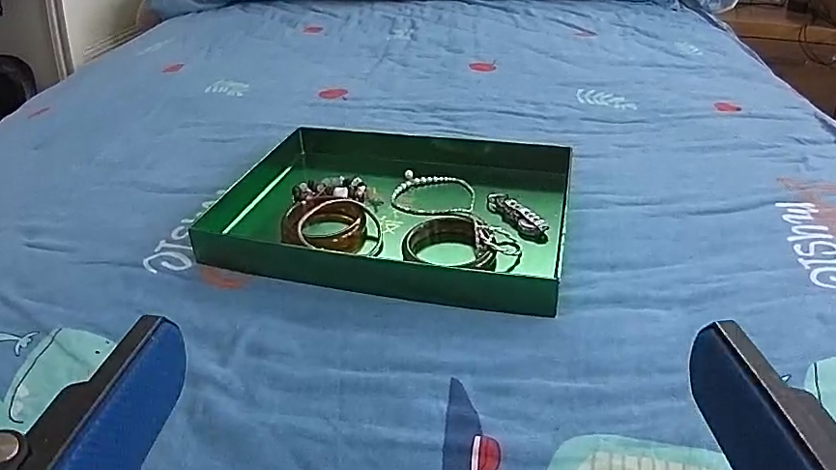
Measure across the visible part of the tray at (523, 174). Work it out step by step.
True span ≈ 31.1 cm
Opposite edges: (221, 198), (562, 232)
Span in pixels = √((562 − 221)² + (232 − 198)²) = 343 px
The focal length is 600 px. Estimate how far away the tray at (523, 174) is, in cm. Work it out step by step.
Distance = focal length × true span / span in pixels = 600 × 31.1 / 343 = 54.4 cm
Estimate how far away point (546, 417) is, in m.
0.328
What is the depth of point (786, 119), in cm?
74.7
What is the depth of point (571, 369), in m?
0.361
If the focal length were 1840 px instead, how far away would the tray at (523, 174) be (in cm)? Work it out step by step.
Distance = focal length × true span / span in pixels = 1840 × 31.1 / 343 = 166.8 cm
